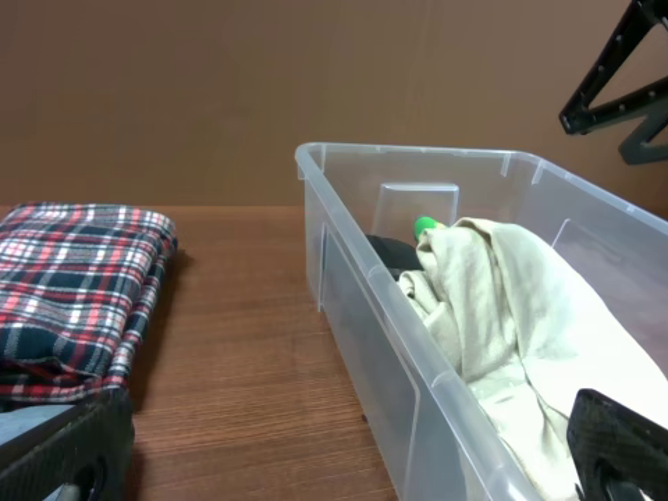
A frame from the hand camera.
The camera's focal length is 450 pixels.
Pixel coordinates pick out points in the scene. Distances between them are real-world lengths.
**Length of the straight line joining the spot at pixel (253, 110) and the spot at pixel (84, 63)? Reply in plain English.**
Straight-line distance, the spot at pixel (253, 110) to the spot at pixel (84, 63): 18.3 cm.

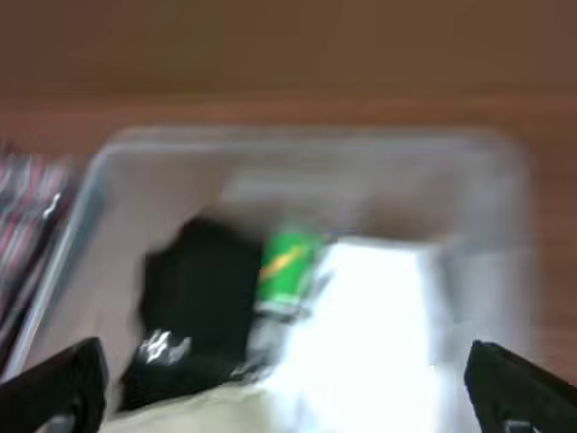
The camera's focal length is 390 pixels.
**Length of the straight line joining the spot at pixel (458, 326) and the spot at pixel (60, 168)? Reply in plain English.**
Straight-line distance, the spot at pixel (458, 326) to the spot at pixel (60, 168): 39.5 cm.

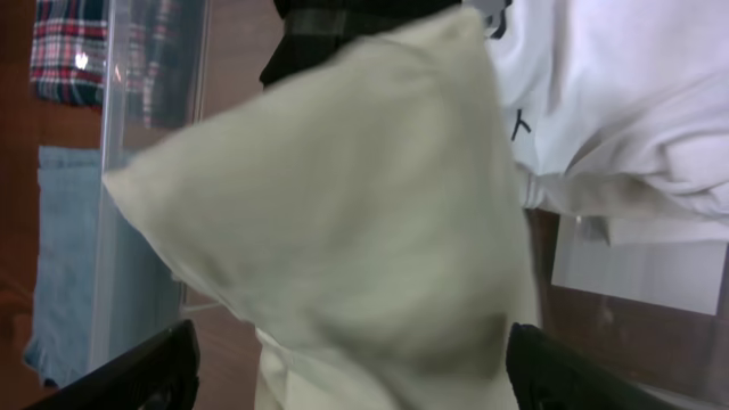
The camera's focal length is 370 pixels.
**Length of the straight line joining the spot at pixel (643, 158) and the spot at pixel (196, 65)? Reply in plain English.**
Straight-line distance, the spot at pixel (643, 158) to the spot at pixel (196, 65): 32.9 cm.

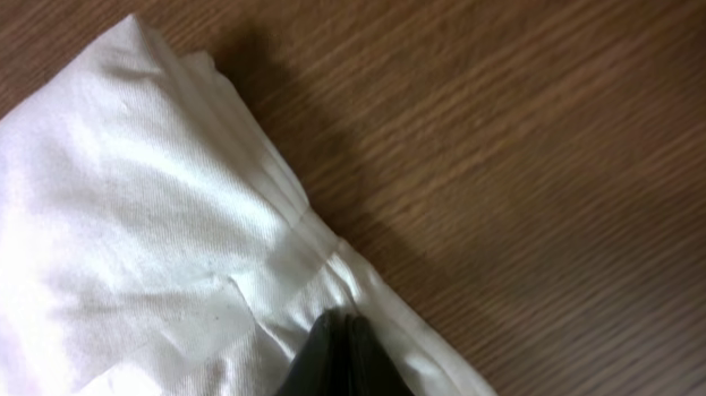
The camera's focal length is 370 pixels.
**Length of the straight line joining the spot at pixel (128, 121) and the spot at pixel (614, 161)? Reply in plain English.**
Straight-line distance, the spot at pixel (128, 121) to the spot at pixel (614, 161): 13.0 cm.

